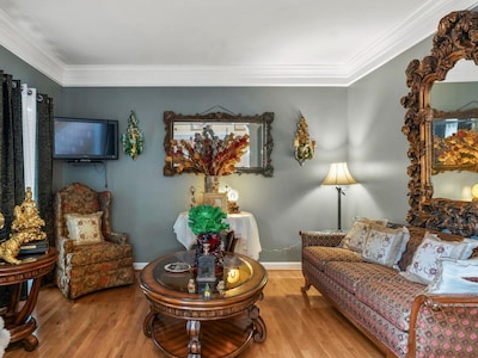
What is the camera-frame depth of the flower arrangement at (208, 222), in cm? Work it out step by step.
Edges: (188, 224), (228, 224)
True span parallel to the image plane ≈ 29.7 cm
Span in the image = 228 − 188 = 40 px
Focal length ≈ 290 px
Distance = focal length × true span / span in the image = 290 × 29.7 / 40 = 215.3 cm
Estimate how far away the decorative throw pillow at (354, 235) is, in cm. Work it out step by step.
Edges: (362, 218), (351, 250)
True span parallel to the image plane ≈ 35.1 cm
Span in the image = √((362 − 351)² + (250 − 218)²) = 34 px
Distance = focal length × true span / span in the image = 290 × 35.1 / 34 = 299.4 cm
